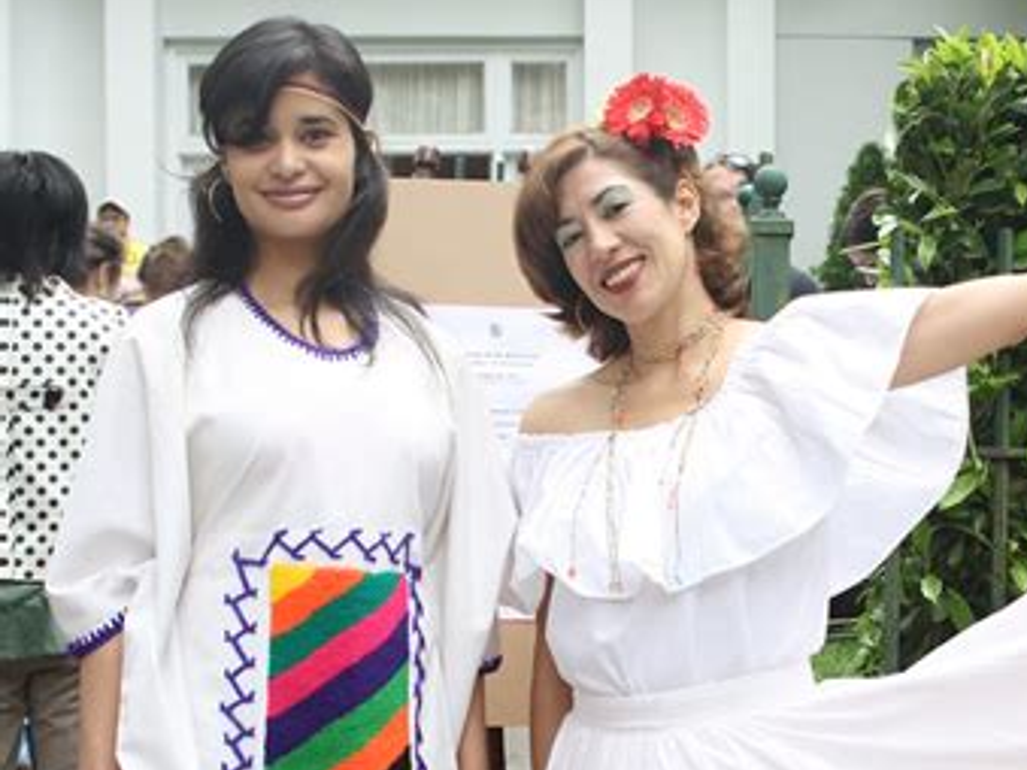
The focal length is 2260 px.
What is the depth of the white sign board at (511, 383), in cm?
446.1
